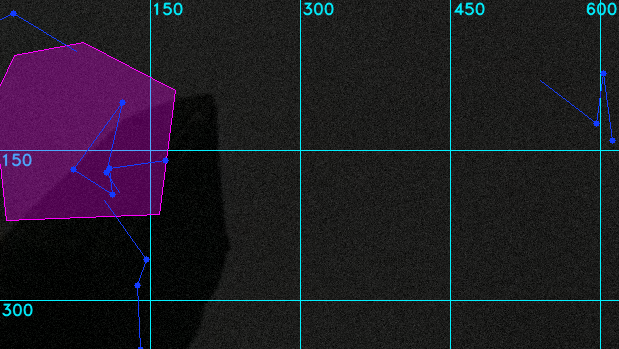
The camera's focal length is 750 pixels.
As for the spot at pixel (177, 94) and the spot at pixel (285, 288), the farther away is the spot at pixel (177, 94).
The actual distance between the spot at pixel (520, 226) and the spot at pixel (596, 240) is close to 15 mm.
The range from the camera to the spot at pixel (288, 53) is 184 mm.
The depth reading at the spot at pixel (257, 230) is 161 mm.
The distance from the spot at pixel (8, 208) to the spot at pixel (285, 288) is 66 mm.
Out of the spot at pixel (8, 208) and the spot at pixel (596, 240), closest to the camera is the spot at pixel (596, 240).
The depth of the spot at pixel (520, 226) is 149 mm.
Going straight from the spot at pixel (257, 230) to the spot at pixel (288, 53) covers 47 mm.
